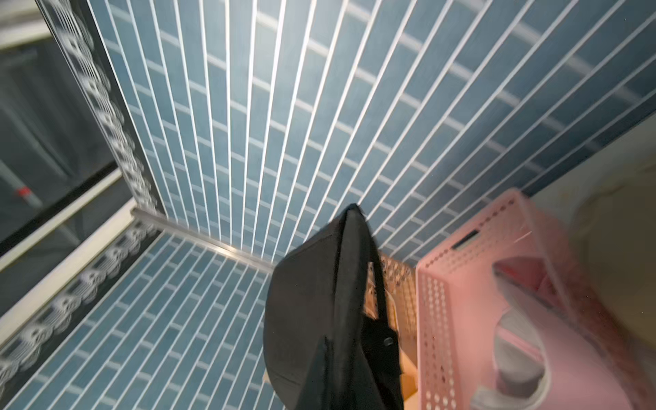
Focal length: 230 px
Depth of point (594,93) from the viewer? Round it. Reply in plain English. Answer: Measured from the camera, point (594,93) is 31cm away.
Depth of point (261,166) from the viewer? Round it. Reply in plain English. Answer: Measured from the camera, point (261,166) is 58cm away.
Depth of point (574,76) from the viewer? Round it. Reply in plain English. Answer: Measured from the camera, point (574,76) is 31cm away.
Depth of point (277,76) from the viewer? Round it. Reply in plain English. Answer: Measured from the camera, point (277,76) is 42cm away.
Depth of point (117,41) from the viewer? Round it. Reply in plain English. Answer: Measured from the camera, point (117,41) is 45cm away.
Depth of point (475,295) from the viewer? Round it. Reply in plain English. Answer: Measured from the camera, point (475,295) is 46cm away.
